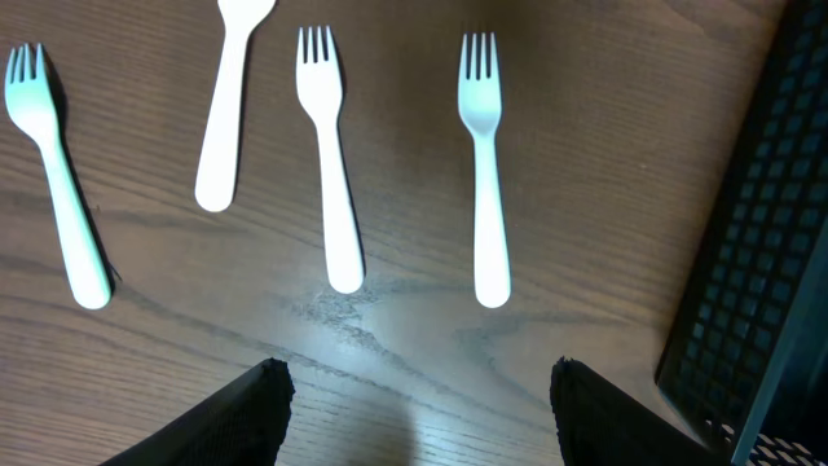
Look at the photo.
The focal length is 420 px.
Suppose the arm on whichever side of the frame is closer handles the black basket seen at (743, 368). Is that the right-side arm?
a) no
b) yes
b)
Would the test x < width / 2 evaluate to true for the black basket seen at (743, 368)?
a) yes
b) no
b)
